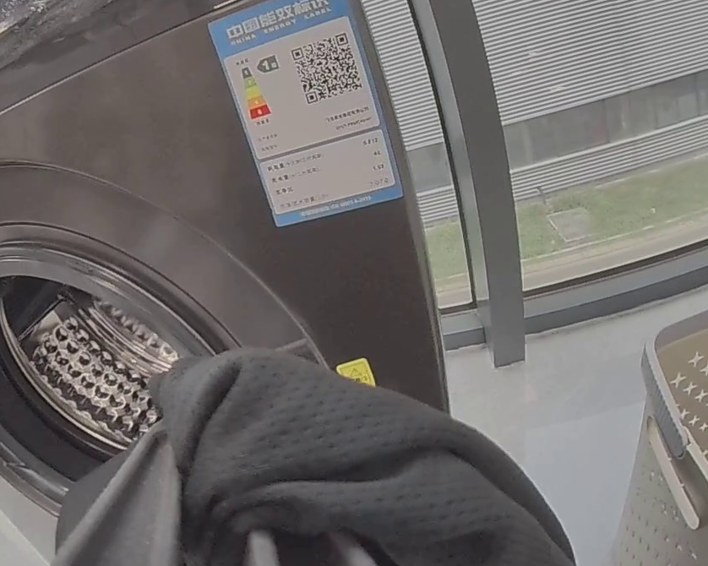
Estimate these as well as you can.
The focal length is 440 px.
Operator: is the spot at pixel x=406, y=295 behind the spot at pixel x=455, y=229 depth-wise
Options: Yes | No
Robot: No
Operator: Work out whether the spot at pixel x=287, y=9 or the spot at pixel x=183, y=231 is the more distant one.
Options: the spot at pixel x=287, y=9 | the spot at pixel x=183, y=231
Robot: the spot at pixel x=183, y=231
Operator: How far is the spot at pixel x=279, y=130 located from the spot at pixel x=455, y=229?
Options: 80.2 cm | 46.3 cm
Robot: 80.2 cm
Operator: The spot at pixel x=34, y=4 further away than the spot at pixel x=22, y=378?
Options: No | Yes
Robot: No
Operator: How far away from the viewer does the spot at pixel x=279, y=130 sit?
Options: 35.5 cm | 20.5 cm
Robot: 20.5 cm
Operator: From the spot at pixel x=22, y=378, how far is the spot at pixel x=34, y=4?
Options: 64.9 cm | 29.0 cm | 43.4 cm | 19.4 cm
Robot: 43.4 cm
